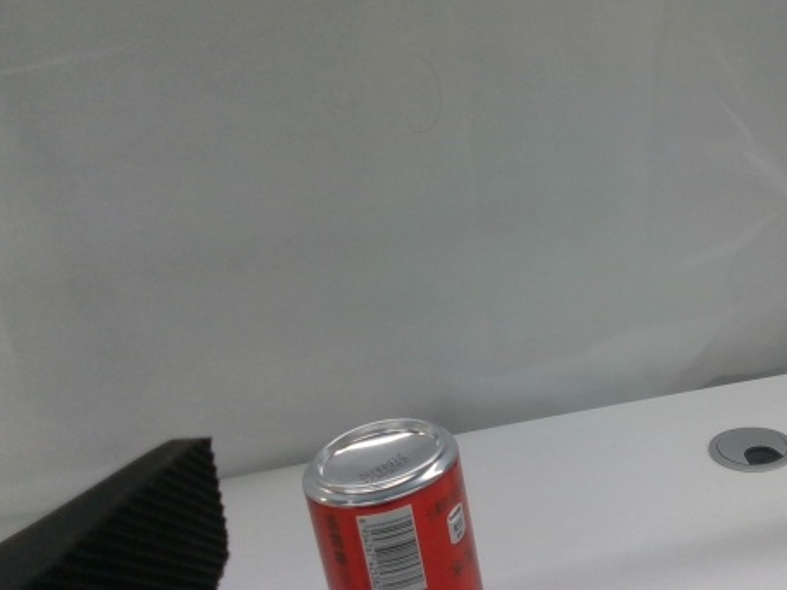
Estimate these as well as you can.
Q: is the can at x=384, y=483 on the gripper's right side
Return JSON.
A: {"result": false}
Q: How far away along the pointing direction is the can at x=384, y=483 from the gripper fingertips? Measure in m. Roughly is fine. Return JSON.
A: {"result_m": 0.12}
